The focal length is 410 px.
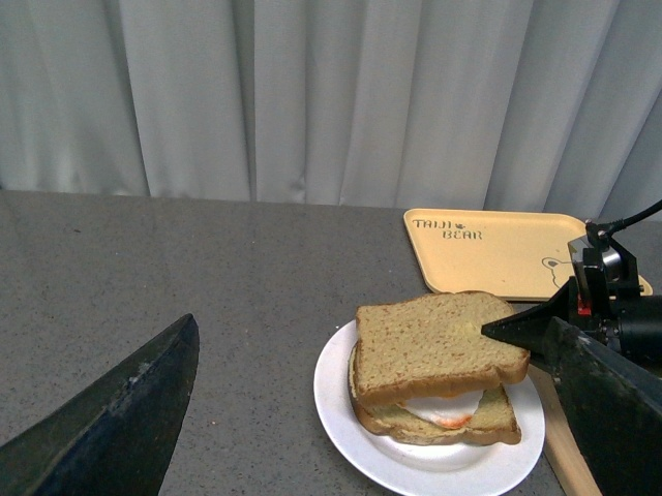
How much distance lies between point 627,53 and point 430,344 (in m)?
0.58

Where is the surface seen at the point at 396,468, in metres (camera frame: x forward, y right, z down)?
(0.315, 0.051, 0.165)

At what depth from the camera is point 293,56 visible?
589mm

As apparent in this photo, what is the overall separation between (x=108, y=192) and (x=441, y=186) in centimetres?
58.5

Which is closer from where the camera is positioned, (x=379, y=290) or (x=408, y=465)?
(x=408, y=465)

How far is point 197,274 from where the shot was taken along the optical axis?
542 millimetres

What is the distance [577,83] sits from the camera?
61.5 centimetres

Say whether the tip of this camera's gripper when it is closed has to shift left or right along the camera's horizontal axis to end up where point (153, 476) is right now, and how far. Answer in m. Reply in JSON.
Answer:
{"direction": "left", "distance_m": 0.044}

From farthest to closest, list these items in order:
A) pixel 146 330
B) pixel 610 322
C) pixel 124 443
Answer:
1. pixel 146 330
2. pixel 610 322
3. pixel 124 443

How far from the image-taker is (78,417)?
6.5cm

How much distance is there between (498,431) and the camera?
13.21 inches

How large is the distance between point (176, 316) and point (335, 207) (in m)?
0.36

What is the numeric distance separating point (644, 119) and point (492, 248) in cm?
32.5

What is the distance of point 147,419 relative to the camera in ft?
0.25

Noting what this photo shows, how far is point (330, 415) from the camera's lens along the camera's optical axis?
34.2 centimetres

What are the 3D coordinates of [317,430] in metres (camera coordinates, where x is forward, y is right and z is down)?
(0.360, -0.012, 0.154)

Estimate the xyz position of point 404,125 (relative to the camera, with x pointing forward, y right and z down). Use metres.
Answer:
(0.645, 0.116, -0.201)

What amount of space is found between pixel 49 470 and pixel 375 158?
2.152 ft

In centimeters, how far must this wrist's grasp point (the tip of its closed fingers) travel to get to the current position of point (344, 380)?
29.2

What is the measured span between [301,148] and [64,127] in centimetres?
37.7

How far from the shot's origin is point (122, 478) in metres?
0.07

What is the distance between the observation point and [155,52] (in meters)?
0.59

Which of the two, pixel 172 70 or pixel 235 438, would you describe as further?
pixel 172 70

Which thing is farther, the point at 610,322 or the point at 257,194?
the point at 257,194

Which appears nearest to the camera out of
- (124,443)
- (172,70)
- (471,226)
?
(124,443)

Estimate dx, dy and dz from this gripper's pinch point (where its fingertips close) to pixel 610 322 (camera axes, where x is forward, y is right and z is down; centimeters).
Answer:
(17.4, 18.0, 2.5)

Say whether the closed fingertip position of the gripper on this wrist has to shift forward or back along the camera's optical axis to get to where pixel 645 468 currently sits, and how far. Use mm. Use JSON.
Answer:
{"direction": "back", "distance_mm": 31}
